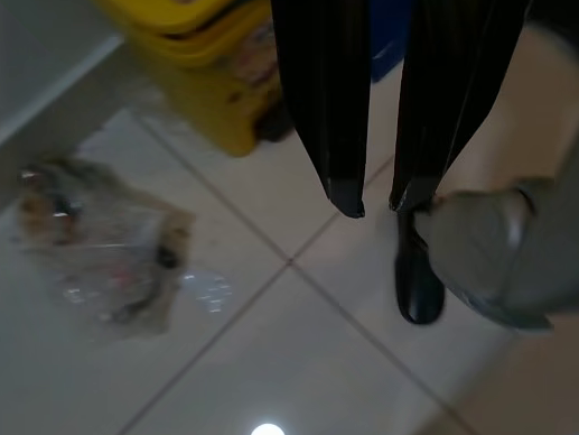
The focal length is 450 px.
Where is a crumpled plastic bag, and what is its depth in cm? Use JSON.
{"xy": [105, 253], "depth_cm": 52.1}
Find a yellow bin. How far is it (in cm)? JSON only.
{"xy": [206, 51], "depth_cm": 39.3}
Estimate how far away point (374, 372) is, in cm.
62.6
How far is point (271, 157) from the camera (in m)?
0.667
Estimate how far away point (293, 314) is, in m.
0.630
